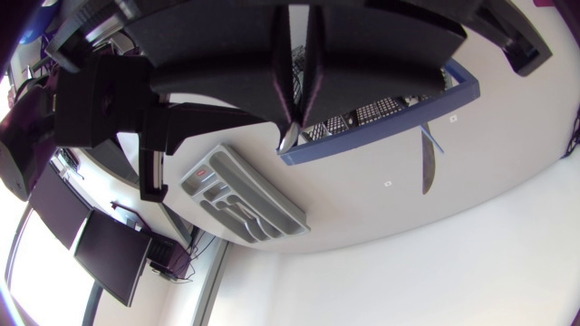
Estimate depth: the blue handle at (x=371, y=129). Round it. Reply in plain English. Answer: Its depth is about 16 centimetres.
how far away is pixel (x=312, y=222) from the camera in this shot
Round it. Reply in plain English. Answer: I'd say 67 centimetres.
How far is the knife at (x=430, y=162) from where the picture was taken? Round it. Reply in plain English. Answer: The depth is 22 centimetres.
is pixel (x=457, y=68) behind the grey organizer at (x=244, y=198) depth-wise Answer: No.
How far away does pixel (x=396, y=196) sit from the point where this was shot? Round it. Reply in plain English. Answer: Looks like 52 centimetres.
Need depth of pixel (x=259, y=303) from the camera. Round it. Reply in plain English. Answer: 85 centimetres from the camera.
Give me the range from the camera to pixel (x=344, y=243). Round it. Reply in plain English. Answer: About 75 centimetres.
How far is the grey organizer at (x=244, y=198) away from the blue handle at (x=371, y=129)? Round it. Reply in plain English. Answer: About 45 centimetres, straight-line.
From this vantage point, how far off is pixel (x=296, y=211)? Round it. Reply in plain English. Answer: Maybe 59 centimetres.
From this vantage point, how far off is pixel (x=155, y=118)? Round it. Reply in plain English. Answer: It's roughly 10 centimetres from the lens.
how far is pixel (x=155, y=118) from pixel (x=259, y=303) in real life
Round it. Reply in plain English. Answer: Looks like 98 centimetres.
